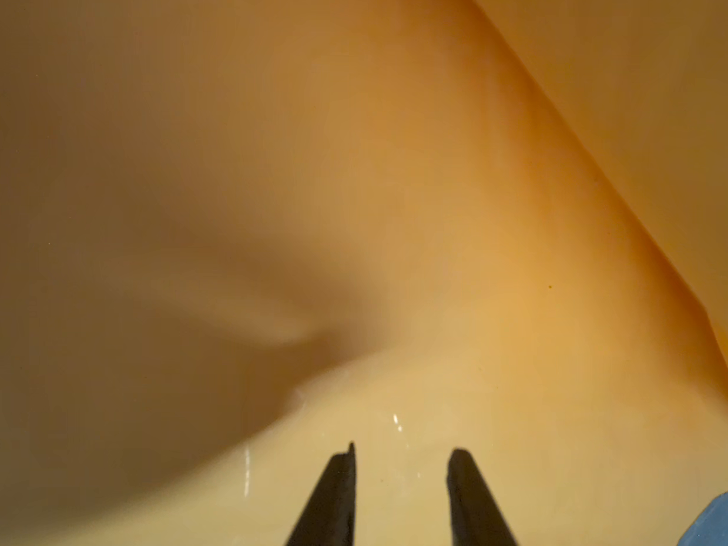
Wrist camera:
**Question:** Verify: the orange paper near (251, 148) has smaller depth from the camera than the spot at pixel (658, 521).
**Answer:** yep

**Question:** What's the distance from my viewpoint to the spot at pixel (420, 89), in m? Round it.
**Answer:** 0.12 metres

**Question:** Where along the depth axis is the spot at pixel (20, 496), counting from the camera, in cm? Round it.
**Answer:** 9 centimetres

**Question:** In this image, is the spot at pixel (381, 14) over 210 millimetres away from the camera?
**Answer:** nope

